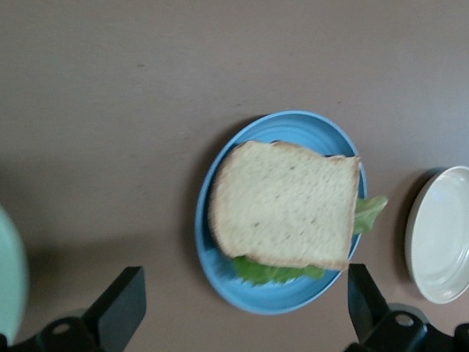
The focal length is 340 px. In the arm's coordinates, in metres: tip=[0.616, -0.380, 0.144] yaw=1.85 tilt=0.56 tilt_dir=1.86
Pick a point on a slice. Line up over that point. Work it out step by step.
Slice: pixel (281, 207)
Where the gripper would land: (161, 204)
Gap right in the picture ≈ 0.103 m
Gap up in the picture ≈ -0.013 m
Picture right, in the arm's axes = (cos(yaw), sin(yaw)) = (cos(1.85), sin(1.85)) = (-0.276, 0.961)
Picture up, in the arm's axes = (-sin(yaw), cos(yaw)) = (-0.961, -0.276)
Move = gap right × picture right + gap up × picture up = 0.103 × (-0.276, 0.961) + (-0.013) × (-0.961, -0.276) = (-0.016, 0.103) m
Target = tip + move = (0.616, -0.380) + (-0.016, 0.103) = (0.600, -0.277) m
Length of the move = √((-0.016)² + 0.103²) = 0.104 m
Lined up already (within 0.02 m)? 0.104 ≥ 0.02, so no
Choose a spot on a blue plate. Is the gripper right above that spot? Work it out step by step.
Blue plate: pixel (307, 129)
Where the gripper would land: (161, 204)
Gap right in the picture ≈ 0.149 m
Gap up in the picture ≈ 0.058 m
Picture right, in the arm's axes = (cos(yaw), sin(yaw)) = (cos(1.85), sin(1.85)) = (-0.276, 0.961)
Picture up, in the arm's axes = (-sin(yaw), cos(yaw)) = (-0.961, -0.276)
Move = gap right × picture right + gap up × picture up = 0.149 × (-0.276, 0.961) + 0.058 × (-0.961, -0.276) = (-0.097, 0.127) m
Target = tip + move = (0.616, -0.380) + (-0.097, 0.127) = (0.519, -0.253) m
Length of the move = √((-0.097)² + 0.127²) = 0.160 m
Lined up (within 0.02 m)? 0.160 ≥ 0.02, so no
